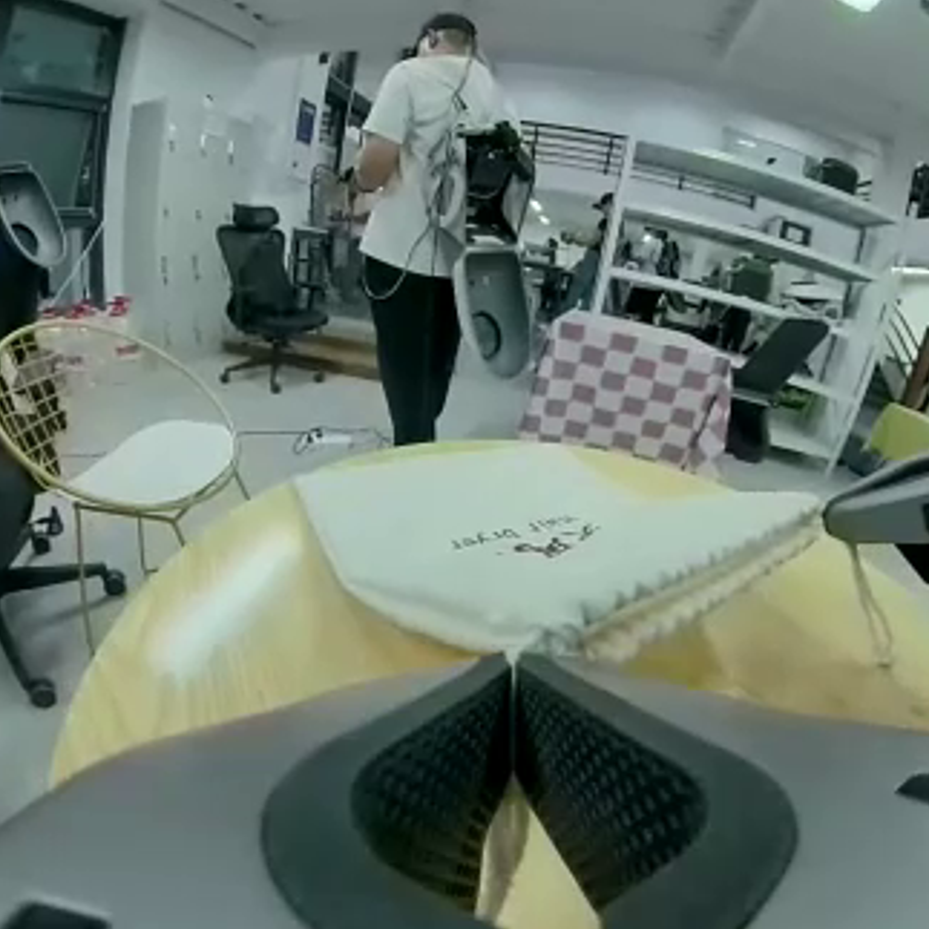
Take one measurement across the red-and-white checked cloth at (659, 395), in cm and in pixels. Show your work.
Real size ≈ 69.1 cm
Opposite edges: (536, 371), (728, 409)
Size in pixels = √((728 - 536)² + (409 - 371)²) = 196 px
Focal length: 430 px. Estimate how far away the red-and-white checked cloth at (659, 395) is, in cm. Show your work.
Depth = focal length · real size / size in pixels = 430 · 69.1 / 196 = 151.6 cm
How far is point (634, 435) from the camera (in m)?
1.55
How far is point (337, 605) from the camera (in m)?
0.23
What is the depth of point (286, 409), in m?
2.32
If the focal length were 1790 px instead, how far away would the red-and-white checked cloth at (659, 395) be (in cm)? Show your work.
Depth = focal length · real size / size in pixels = 1790 · 69.1 / 196 = 631.1 cm
